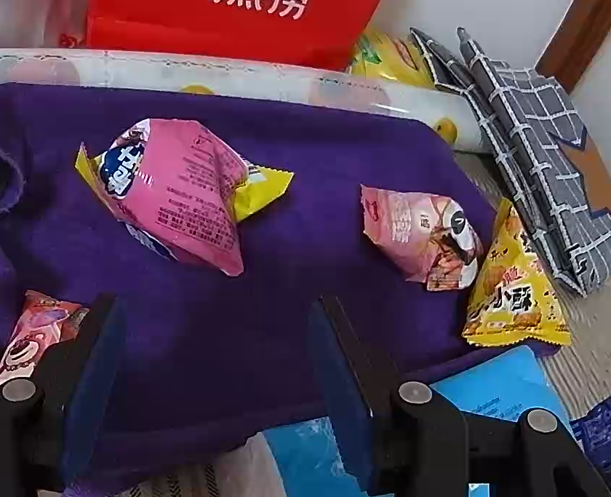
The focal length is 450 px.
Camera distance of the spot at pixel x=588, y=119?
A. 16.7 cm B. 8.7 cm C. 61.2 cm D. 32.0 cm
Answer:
C
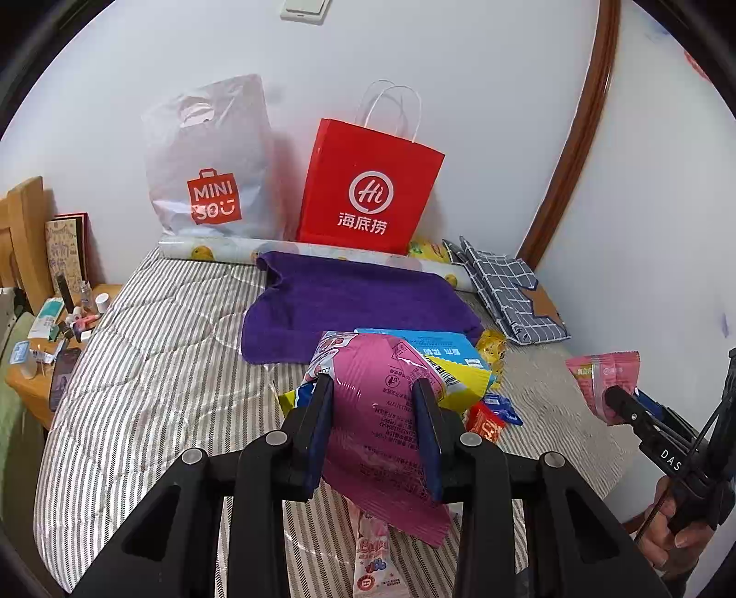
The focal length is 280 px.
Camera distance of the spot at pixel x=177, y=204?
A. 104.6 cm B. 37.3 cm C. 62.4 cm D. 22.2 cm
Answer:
B
